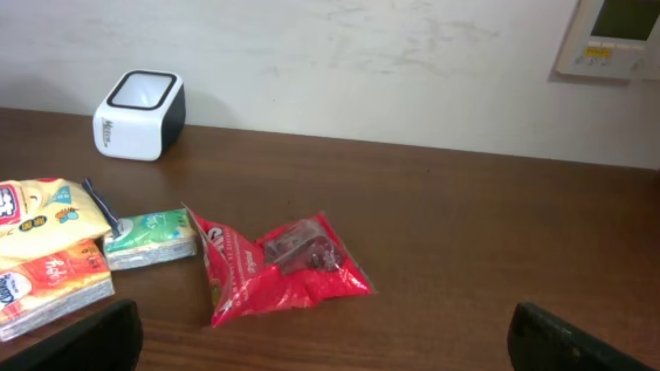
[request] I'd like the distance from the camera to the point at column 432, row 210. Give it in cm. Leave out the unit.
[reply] 47.0
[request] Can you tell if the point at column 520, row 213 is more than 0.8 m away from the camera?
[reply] nope
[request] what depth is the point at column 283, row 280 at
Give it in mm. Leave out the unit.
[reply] 291
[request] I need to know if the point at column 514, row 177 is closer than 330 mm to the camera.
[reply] nope
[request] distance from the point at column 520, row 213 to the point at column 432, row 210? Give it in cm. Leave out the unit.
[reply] 11.8
